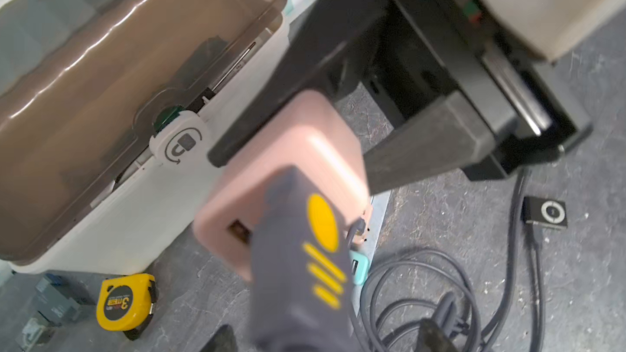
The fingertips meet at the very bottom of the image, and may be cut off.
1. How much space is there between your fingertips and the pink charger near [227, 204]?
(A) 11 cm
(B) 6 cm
B
